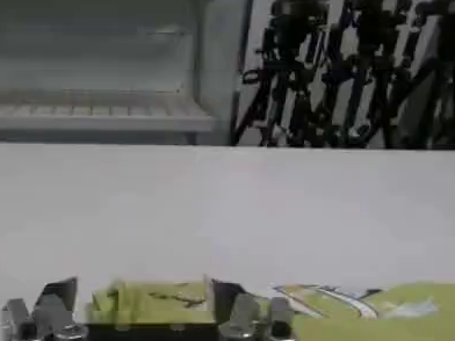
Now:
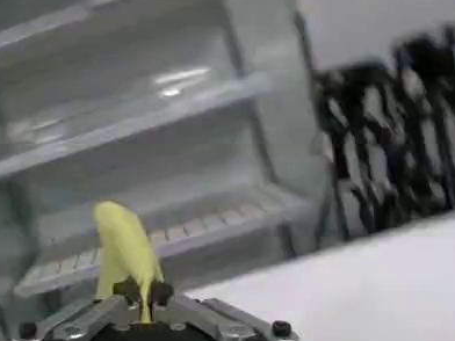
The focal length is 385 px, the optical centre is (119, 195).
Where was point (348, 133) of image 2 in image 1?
[276, 71]
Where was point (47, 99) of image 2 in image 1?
out of view
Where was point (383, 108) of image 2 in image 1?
[311, 51]
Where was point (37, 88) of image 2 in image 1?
out of view
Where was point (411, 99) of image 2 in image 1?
[342, 55]
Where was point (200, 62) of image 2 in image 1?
out of view
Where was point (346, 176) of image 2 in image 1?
[259, 113]
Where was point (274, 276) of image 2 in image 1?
[122, 150]
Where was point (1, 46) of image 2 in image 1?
out of view
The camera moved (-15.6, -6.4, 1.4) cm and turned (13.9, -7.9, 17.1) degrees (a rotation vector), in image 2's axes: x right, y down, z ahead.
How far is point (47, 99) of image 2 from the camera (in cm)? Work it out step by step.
Match in image 1: out of view, so can't triangulate
Depth ≈ 142.8 cm
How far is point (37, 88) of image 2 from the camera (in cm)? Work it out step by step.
Match in image 1: out of view, so can't triangulate
Depth ≈ 142.3 cm
